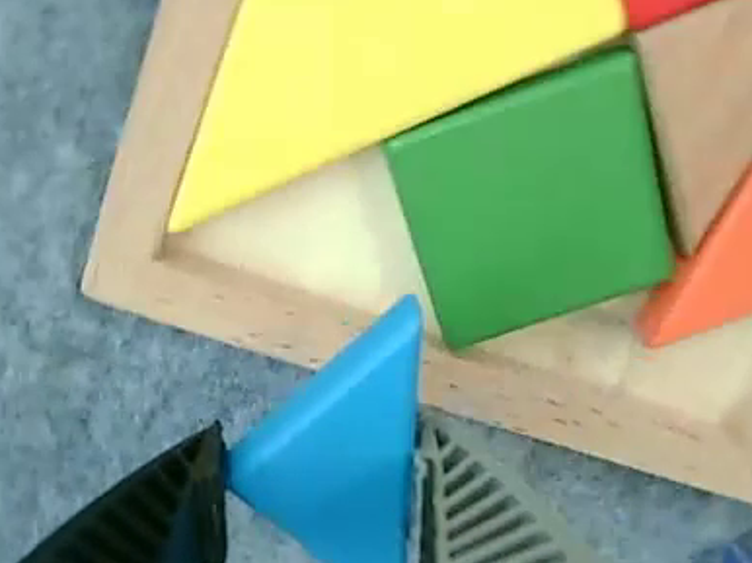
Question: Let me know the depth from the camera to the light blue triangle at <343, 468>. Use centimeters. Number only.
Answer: 11.9

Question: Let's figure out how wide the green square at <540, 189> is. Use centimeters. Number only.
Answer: 3.6

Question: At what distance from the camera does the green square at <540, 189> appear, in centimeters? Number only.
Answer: 12.5

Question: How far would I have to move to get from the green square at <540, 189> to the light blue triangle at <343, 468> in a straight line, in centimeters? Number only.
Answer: 4.8

